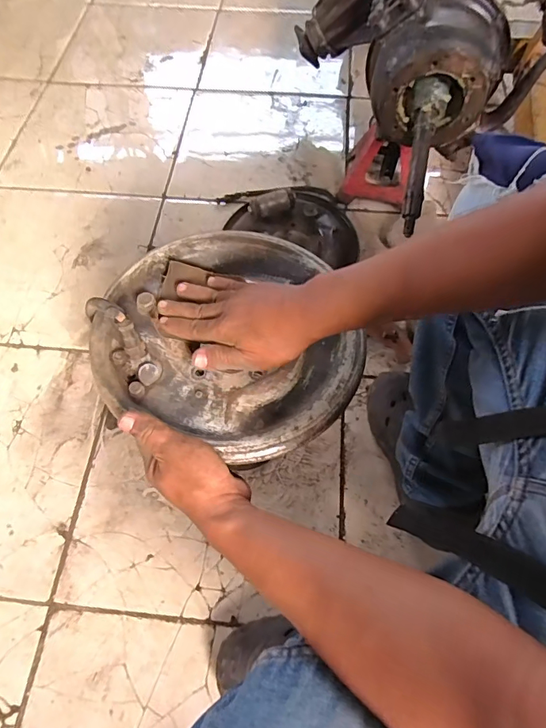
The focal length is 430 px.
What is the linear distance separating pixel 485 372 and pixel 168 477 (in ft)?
0.994

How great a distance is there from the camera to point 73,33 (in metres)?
1.251

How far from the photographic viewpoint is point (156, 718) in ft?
1.778

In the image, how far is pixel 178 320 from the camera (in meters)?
0.435

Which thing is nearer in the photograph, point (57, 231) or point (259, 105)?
point (57, 231)

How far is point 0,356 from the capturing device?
76.9 cm

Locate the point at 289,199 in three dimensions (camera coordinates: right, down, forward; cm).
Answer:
(3.2, -32.1, 85.5)

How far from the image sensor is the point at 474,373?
0.427m

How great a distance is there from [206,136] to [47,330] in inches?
23.44

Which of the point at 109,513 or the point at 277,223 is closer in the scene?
the point at 109,513

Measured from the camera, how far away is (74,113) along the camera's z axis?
1.088 metres

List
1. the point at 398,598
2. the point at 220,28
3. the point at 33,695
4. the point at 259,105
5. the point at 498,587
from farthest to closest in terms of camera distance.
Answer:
the point at 220,28 → the point at 259,105 → the point at 33,695 → the point at 498,587 → the point at 398,598

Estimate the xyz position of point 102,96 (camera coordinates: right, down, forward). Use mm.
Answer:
(-442, -688, 1122)

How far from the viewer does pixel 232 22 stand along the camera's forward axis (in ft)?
4.268

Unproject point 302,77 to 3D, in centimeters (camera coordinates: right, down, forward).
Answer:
(8.0, -78.9, 121.6)

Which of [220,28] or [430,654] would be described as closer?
[430,654]

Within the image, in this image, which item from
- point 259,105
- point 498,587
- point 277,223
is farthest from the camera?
point 259,105

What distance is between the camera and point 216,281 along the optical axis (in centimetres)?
46.9

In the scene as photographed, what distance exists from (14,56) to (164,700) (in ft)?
5.021

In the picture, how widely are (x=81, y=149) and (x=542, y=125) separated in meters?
0.994

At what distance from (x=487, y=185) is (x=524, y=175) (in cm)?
3.1

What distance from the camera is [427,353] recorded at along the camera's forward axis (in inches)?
21.65

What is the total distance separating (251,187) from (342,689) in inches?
37.49
